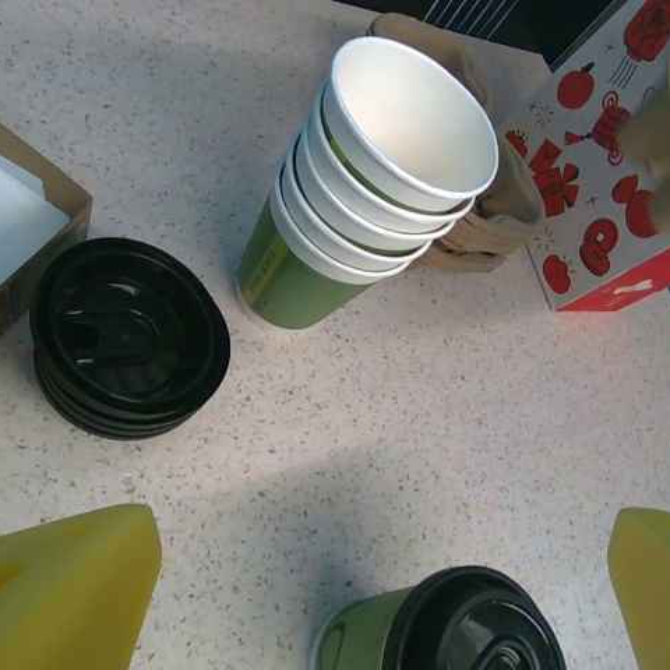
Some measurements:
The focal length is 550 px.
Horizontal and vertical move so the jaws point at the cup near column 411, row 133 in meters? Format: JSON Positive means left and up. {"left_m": -0.013, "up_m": 0.038}
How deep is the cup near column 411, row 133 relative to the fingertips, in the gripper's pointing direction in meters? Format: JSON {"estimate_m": 0.228}
